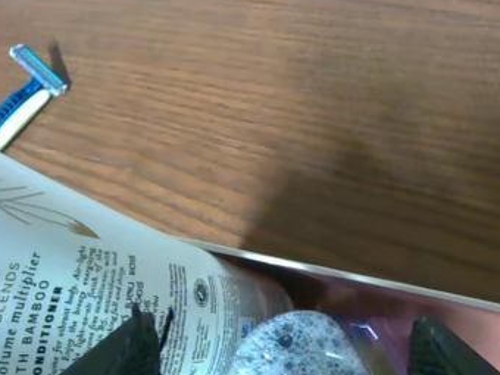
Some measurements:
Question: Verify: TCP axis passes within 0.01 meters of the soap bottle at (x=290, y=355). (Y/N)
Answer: N

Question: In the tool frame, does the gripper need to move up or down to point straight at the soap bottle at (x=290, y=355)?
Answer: Down.

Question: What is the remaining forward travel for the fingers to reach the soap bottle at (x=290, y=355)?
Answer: 0.028 meters forward.

